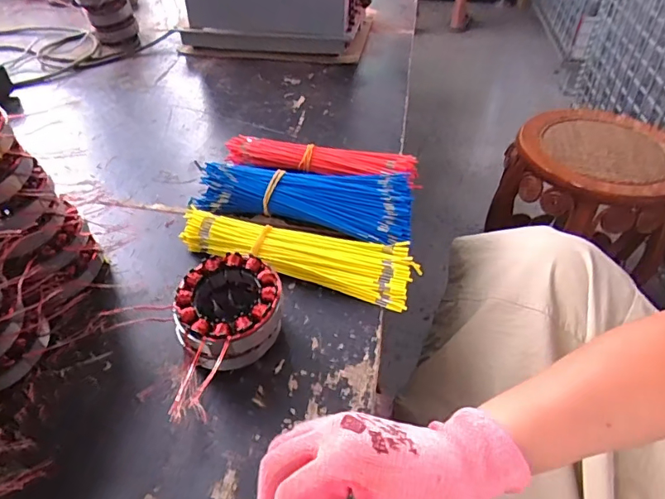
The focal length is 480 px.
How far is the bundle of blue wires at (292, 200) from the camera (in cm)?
54.9
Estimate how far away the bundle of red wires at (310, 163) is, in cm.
60.8
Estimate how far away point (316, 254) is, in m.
0.48
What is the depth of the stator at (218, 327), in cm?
40.7
